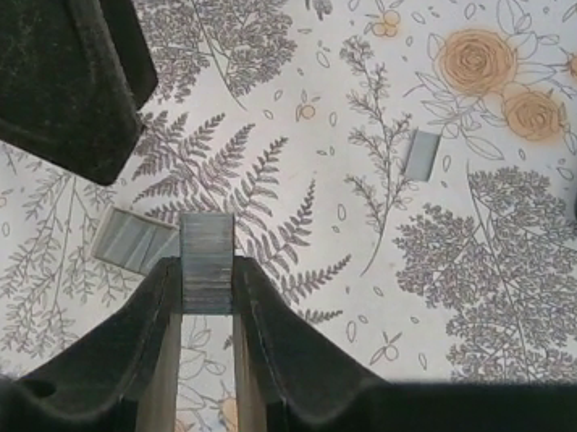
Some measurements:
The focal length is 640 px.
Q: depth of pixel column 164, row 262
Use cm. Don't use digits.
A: Fourteen centimetres
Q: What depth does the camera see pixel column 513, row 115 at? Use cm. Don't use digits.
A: Thirty-four centimetres
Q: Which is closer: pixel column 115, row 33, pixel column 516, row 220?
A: Pixel column 115, row 33
